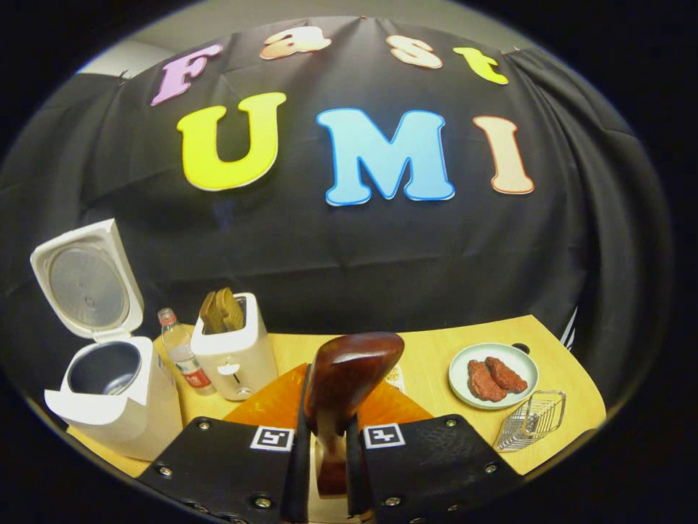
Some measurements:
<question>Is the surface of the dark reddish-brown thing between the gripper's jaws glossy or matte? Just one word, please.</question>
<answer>Glossy</answer>
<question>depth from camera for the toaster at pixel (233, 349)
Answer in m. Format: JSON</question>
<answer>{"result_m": 0.298}</answer>
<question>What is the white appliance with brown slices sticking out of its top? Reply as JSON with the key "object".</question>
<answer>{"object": "toaster"}</answer>
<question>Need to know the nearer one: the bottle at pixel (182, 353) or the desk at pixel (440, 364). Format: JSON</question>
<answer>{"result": "bottle"}</answer>
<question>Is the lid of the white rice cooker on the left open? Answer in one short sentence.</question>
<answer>Yes, its lid is standing open.</answer>
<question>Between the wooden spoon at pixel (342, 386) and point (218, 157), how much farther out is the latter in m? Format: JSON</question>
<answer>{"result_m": 0.425}</answer>
